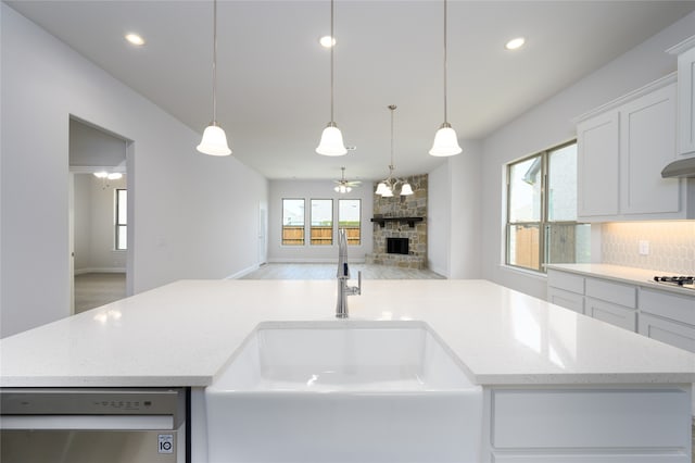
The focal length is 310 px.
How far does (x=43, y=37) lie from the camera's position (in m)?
2.64

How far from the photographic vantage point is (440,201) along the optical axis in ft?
26.5

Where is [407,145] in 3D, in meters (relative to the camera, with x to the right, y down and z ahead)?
(1.17, -1.68, 6.12)

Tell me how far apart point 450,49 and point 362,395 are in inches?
122

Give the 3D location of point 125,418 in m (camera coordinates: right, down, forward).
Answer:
(-0.54, 0.46, 0.77)

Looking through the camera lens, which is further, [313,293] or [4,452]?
[313,293]

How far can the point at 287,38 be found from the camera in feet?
8.98

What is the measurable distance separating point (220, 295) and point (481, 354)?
133 centimetres

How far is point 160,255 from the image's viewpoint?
14.0 feet

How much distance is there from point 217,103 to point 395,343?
4.11 metres

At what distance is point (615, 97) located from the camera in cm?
309

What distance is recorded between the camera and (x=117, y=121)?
139 inches

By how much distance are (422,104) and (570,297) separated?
9.18 ft

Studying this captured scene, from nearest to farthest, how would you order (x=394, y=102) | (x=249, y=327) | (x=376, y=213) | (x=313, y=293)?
(x=249, y=327), (x=313, y=293), (x=394, y=102), (x=376, y=213)

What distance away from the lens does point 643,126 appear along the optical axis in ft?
7.97

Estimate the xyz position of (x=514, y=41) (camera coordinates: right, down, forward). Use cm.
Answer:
(147, -167, 278)

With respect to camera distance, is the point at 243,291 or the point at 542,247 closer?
the point at 243,291

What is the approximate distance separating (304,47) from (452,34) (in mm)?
1294

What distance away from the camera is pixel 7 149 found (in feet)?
7.74

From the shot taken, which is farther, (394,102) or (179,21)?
(394,102)

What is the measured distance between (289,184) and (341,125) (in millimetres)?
6298

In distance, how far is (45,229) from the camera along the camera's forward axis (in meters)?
2.66

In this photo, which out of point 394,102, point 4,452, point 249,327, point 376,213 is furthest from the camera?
point 376,213
